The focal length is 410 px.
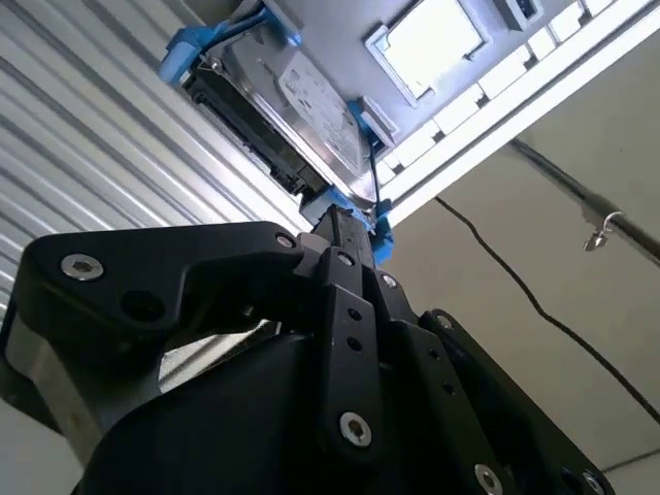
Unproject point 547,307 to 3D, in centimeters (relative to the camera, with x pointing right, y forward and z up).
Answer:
(77.5, 143.7, -22.1)

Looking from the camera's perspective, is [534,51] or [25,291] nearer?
[25,291]

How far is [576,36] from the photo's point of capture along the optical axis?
28.0 cm

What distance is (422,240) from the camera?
1298mm

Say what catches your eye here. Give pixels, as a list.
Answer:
- disk (310, 98)

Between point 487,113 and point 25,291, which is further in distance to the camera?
point 487,113

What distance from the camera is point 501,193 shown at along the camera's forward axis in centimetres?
119.9

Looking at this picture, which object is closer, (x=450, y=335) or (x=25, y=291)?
(x=25, y=291)

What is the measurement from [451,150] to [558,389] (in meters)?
1.743

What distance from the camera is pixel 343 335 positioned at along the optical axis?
8.4cm

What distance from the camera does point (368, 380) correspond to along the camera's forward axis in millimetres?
76

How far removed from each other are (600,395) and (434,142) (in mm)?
1790

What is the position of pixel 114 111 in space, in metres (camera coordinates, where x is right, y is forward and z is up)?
(-0.161, 0.307, 0.101)

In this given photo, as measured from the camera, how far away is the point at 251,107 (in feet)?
0.522

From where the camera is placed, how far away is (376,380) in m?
0.078

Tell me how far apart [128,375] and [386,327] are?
0.060 meters

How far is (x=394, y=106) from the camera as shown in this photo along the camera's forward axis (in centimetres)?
29.4

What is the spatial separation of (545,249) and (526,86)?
1.157 metres
